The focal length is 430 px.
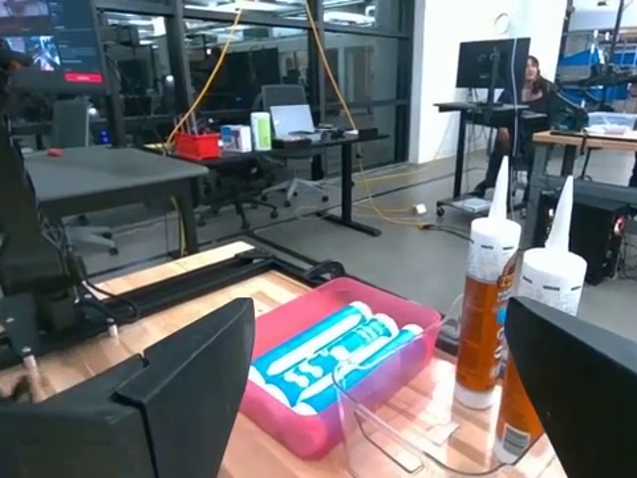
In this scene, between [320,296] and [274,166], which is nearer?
[320,296]

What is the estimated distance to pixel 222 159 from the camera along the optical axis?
8.004 feet

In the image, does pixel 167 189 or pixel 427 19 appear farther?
pixel 427 19

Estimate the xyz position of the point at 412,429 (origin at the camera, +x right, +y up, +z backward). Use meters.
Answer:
(0.106, -0.215, -0.477)

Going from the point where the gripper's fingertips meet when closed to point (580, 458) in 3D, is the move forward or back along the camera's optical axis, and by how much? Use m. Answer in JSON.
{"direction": "back", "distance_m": 0.032}

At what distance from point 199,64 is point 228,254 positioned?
3.30 metres

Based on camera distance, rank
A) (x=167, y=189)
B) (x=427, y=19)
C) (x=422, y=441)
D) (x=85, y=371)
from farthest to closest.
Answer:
1. (x=427, y=19)
2. (x=167, y=189)
3. (x=85, y=371)
4. (x=422, y=441)

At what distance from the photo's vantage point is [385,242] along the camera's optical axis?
3.29 metres

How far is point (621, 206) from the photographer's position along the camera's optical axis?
2397 mm

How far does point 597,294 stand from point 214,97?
11.060 feet

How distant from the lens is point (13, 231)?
55.0 centimetres

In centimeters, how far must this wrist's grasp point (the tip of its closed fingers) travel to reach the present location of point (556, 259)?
29.6

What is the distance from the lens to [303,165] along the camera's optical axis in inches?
192.47

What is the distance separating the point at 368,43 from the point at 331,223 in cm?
233.4

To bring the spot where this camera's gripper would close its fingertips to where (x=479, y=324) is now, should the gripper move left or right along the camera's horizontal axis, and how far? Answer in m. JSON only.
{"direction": "right", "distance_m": 0.158}

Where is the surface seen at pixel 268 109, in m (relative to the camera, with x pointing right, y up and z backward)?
(-0.345, 0.913, -3.062)

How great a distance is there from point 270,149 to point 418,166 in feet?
10.49

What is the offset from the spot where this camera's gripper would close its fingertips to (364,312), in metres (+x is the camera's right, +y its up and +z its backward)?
(0.050, -0.089, -0.518)

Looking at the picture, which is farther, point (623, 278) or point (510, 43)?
point (510, 43)

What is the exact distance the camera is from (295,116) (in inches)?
121.06

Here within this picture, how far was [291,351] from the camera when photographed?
0.55 meters

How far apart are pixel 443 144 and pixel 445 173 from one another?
0.58 metres

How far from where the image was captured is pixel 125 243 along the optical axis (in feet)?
11.12

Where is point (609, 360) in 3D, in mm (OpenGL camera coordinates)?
(48, -20, -67)

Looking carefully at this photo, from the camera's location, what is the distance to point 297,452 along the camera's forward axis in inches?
17.69

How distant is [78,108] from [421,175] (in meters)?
3.49

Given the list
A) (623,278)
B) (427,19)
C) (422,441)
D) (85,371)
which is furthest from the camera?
(427,19)
